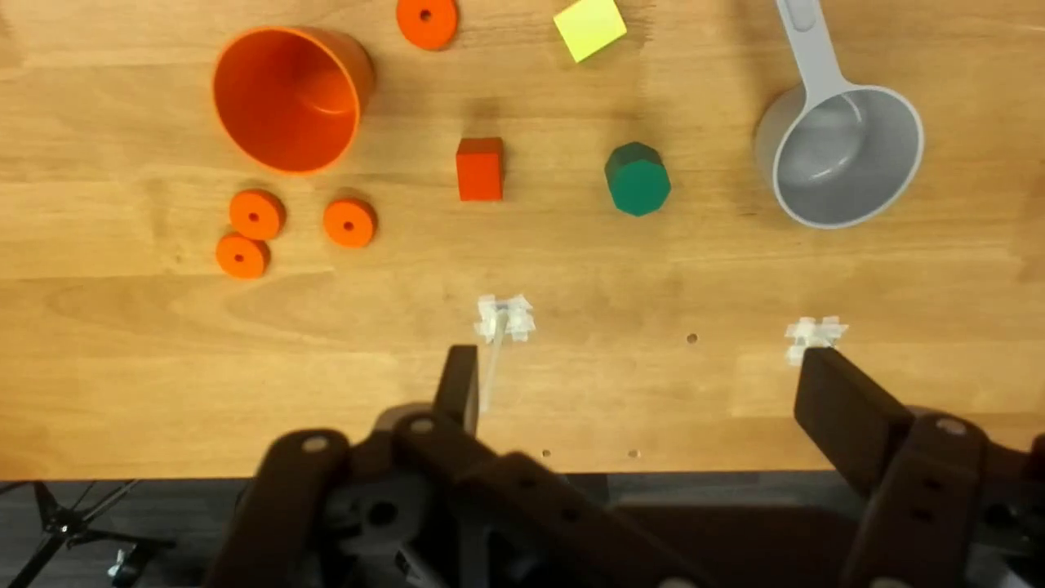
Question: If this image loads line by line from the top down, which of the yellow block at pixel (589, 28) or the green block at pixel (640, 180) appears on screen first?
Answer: the yellow block

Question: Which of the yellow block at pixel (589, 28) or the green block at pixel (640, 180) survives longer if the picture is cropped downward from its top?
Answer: the green block

